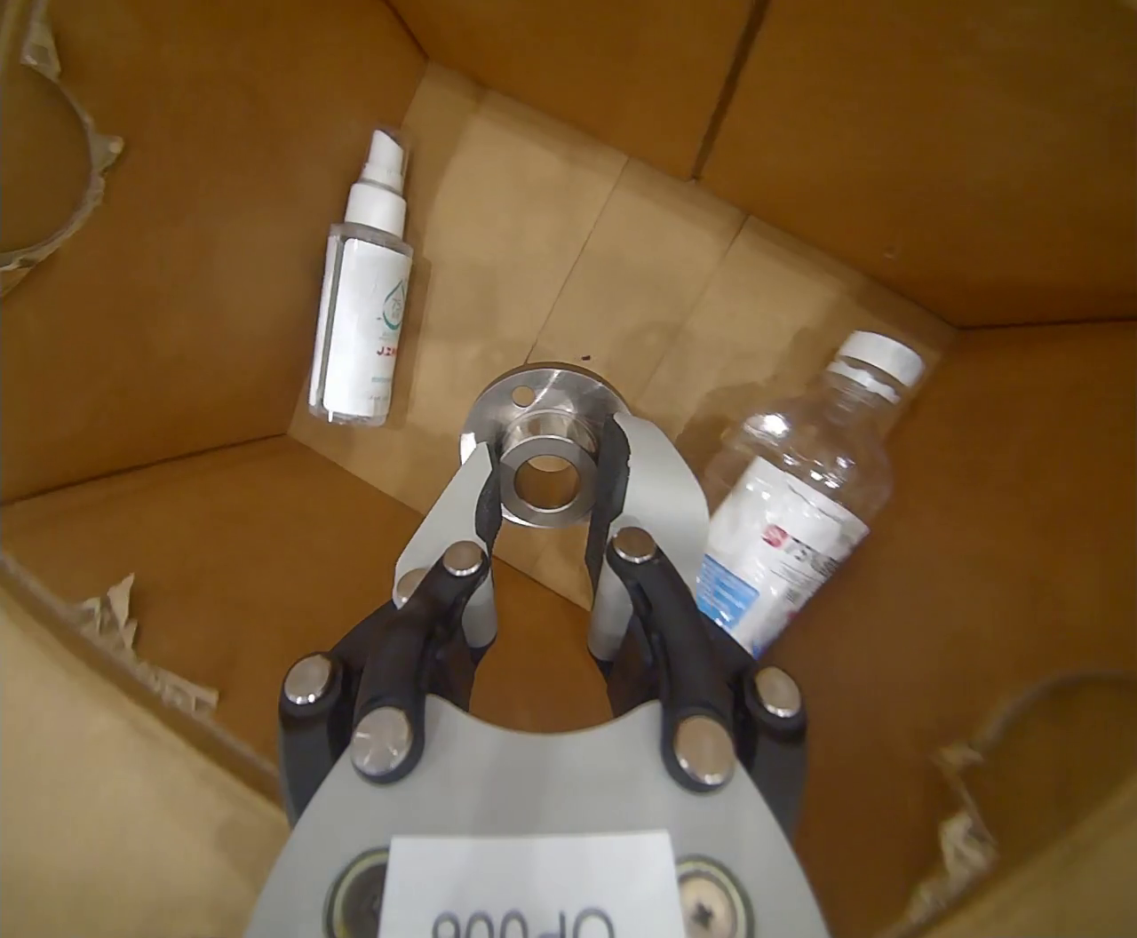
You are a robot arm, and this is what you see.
Length of the small spray bottle (longest side)? Tell me briefly. 5.5 inches end to end.
Range to the round metal flange? Answer in a sentence. Its depth is about 5.1 inches.
Please check if the small spray bottle's width goes beyond 3.7 inches. True or false? False.
Distance, the round metal flange at pixel (544, 444) to the small spray bottle at pixel (364, 329)? Answer in a sentence. I get 4.9 inches.
